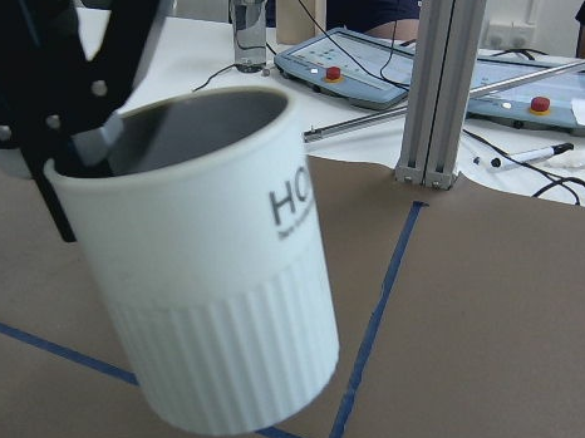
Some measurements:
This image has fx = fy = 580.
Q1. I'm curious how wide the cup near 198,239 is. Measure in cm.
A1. 8.9 cm

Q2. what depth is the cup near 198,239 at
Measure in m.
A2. 0.198 m

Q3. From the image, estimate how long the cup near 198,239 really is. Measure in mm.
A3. 144 mm

